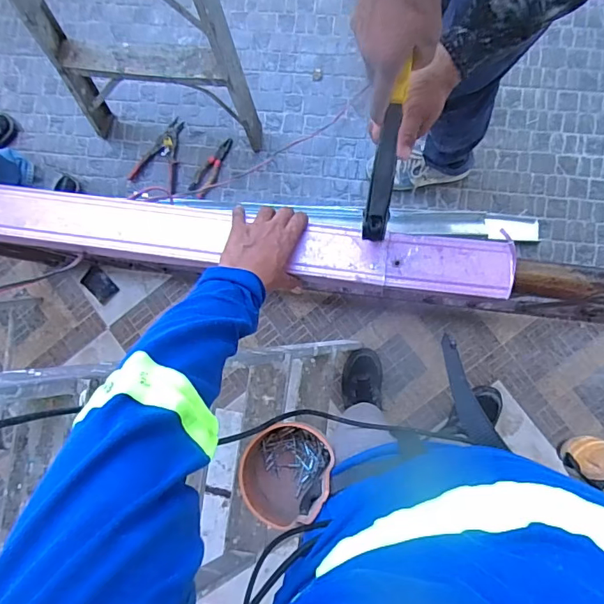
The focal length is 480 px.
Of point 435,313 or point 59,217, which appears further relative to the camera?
point 435,313

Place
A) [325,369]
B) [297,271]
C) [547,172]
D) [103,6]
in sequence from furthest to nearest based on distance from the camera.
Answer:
[103,6], [547,172], [325,369], [297,271]

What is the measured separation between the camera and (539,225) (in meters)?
1.363

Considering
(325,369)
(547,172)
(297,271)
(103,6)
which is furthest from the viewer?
(103,6)

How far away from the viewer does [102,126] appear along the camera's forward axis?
149.5cm

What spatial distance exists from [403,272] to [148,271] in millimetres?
1031

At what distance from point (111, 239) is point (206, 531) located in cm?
109.9

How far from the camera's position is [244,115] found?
1295mm

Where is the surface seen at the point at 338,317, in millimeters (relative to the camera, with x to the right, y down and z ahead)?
(107, 45, 1421)

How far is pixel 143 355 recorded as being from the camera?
360 mm

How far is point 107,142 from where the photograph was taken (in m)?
1.530

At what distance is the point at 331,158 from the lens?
4.679 feet

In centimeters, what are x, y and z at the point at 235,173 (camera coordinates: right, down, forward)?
(-20.2, -39.1, 146.0)

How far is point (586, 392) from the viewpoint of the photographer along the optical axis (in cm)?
135.0

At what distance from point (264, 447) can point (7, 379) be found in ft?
0.982

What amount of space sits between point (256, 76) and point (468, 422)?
1211 millimetres

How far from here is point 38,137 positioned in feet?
5.111

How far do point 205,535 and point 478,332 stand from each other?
1013mm

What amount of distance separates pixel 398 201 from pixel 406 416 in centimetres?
62.5

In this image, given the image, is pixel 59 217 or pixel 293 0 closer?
pixel 59 217

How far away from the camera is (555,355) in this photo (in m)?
1.361

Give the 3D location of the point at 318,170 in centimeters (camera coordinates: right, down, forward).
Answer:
(5.1, -39.2, 143.0)

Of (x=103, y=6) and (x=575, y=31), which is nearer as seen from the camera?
(x=575, y=31)
